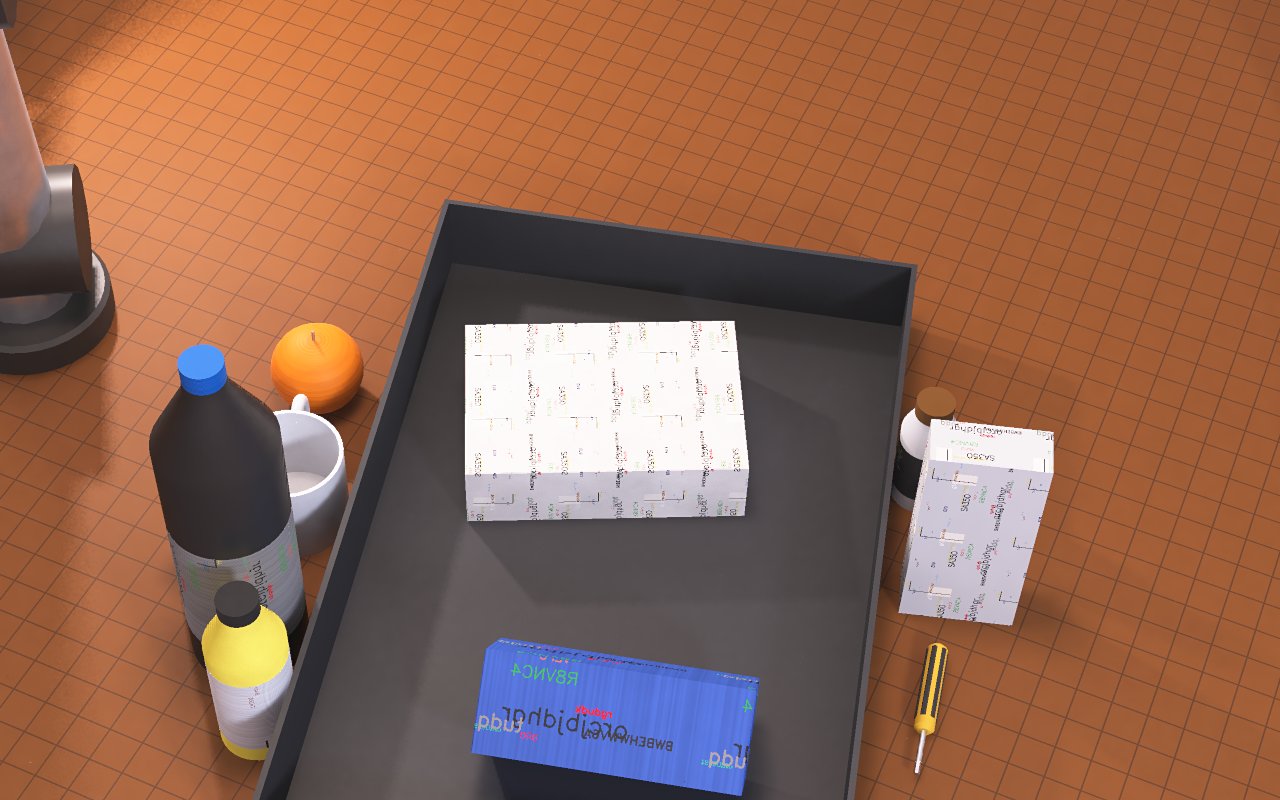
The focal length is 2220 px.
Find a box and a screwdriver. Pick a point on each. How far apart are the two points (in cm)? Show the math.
Box: pixel (615, 715), depth: about 153.9 cm
Screwdriver: pixel (929, 696), depth: about 163.5 cm
Offset in the image plane: about 23.0 cm
Depth offset = 163.5 - 153.9 = 9.6 cm
Total distance = sqrt(offset in the image plane^2 + depth offset^2) = sqrt(23.0^2 + 9.6^2) = 24.9 cm
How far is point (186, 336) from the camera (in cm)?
186.4
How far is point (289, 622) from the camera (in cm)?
161.5
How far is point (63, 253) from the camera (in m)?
1.757
